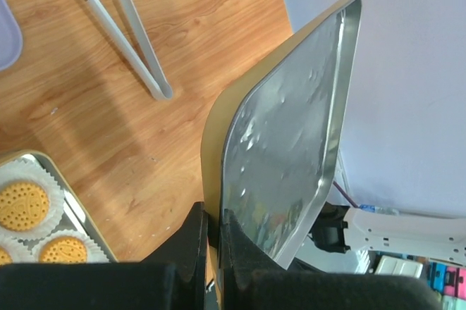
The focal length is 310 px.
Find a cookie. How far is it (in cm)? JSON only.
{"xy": [20, 207], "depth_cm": 29.8}
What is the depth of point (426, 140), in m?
0.697
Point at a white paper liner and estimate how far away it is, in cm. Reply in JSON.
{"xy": [20, 170], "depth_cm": 29.1}
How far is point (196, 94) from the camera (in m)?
0.473
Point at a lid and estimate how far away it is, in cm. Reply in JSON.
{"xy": [275, 118], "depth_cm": 17.2}
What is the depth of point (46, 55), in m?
0.321
